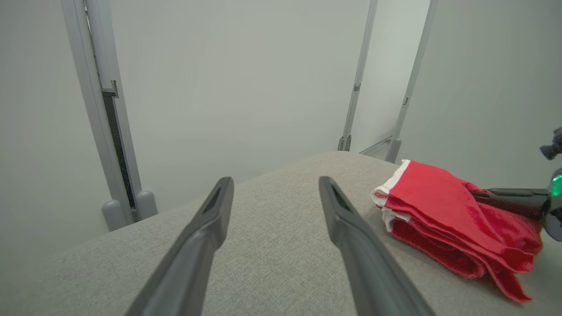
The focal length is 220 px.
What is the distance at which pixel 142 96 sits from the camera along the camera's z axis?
0.472m

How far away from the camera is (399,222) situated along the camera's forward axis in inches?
10.47

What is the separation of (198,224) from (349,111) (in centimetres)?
120.9

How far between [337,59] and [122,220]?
3.198 ft

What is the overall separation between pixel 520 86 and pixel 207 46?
982 millimetres

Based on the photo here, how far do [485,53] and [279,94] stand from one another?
736mm

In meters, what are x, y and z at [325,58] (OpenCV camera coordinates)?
(0.177, -0.448, 0.882)

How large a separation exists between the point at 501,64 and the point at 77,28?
1.158 metres

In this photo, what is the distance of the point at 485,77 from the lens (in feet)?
2.413

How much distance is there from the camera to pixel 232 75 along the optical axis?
612 mm

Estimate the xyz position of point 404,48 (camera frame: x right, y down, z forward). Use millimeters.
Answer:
(765, -746, 1329)

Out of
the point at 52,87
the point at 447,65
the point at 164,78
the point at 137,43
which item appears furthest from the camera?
the point at 447,65

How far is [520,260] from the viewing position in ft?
0.633

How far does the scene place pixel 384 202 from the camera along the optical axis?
0.250 m

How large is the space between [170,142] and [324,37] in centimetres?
69.2

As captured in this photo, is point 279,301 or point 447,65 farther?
point 447,65

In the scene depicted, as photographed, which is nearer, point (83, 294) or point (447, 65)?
point (83, 294)

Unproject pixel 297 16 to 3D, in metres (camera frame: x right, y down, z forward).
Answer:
(0.049, -0.499, 0.702)

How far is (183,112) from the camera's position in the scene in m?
0.550

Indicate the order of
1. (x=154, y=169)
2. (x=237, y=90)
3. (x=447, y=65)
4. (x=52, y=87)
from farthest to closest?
(x=447, y=65)
(x=237, y=90)
(x=154, y=169)
(x=52, y=87)

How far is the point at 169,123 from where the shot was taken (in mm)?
534

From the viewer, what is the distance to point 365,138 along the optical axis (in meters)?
1.426

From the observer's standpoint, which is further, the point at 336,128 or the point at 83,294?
the point at 336,128
